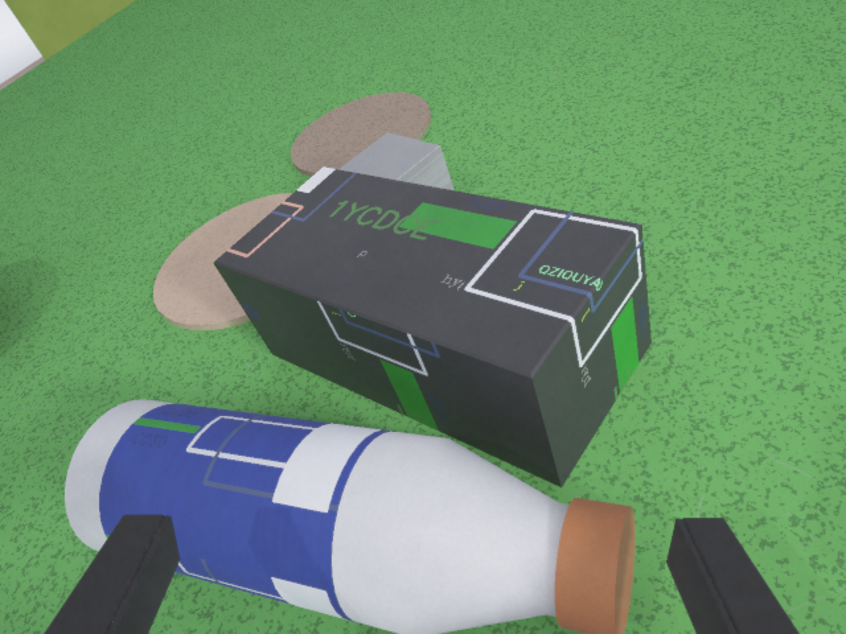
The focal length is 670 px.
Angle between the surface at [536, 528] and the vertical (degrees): 69
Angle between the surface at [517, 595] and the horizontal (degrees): 66
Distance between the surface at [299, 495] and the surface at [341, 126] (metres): 0.30
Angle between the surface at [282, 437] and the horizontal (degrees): 20
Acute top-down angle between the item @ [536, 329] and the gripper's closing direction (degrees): 37
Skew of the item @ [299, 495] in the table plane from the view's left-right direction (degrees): 20
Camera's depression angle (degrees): 41
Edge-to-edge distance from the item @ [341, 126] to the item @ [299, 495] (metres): 0.19
